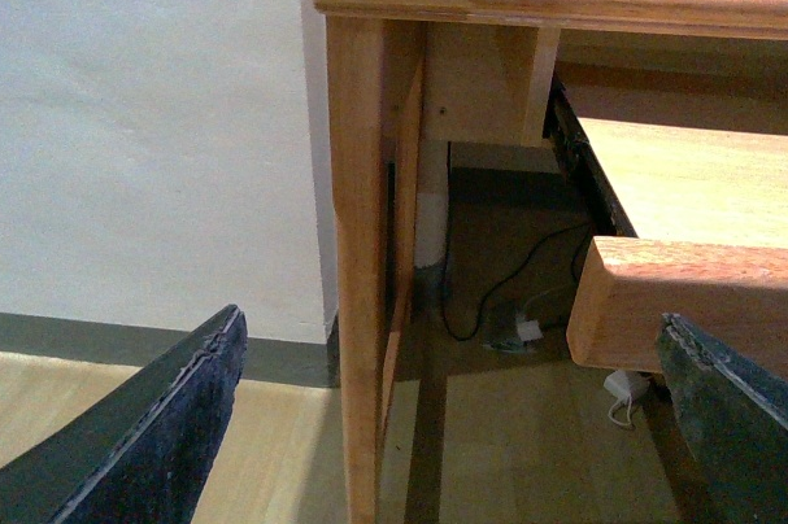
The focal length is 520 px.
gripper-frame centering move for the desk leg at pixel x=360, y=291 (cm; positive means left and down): (4.5, 19.8)
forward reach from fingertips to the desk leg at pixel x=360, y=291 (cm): 26.7
